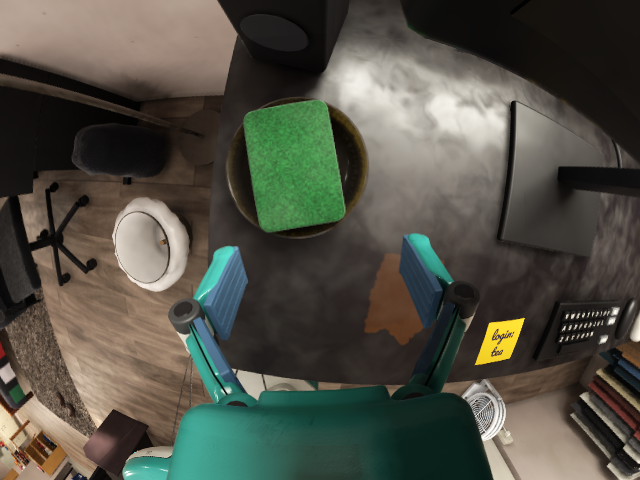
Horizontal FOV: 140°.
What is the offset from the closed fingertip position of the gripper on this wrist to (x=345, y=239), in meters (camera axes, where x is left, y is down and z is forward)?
(-0.024, -0.013, 0.124)

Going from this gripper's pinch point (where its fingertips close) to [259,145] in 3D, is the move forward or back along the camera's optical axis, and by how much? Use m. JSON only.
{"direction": "forward", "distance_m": 0.045}

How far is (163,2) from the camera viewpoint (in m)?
0.286

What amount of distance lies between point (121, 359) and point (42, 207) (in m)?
1.158

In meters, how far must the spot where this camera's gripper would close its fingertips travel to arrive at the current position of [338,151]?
0.133

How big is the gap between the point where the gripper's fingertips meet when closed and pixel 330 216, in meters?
0.063

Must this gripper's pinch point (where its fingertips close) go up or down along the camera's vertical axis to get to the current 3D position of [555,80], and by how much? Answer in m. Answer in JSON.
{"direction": "up", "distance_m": 0.036}

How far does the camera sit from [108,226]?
1051mm

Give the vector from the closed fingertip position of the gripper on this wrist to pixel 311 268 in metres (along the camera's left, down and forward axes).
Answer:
(0.010, 0.017, 0.130)

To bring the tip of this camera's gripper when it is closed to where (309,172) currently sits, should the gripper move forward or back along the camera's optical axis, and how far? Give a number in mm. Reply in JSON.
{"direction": "forward", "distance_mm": 50}

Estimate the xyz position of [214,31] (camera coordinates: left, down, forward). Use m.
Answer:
(0.242, -0.477, 0.431)

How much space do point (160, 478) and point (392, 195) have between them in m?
0.640

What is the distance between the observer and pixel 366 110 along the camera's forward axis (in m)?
0.232

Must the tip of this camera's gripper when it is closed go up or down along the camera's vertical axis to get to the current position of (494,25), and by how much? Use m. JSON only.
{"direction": "up", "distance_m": 0.037}

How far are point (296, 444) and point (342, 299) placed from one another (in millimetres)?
235

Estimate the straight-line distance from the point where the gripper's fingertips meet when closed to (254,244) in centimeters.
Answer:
14.3

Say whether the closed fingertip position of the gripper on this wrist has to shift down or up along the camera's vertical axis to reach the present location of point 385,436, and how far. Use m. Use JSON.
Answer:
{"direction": "down", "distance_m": 0.027}

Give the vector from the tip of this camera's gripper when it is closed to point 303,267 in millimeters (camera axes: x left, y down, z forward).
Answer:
(18, 16, 130)

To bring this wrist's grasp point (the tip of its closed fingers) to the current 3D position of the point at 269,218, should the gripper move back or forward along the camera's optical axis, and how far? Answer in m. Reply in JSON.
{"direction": "forward", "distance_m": 0.053}

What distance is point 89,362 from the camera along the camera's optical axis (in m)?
1.268
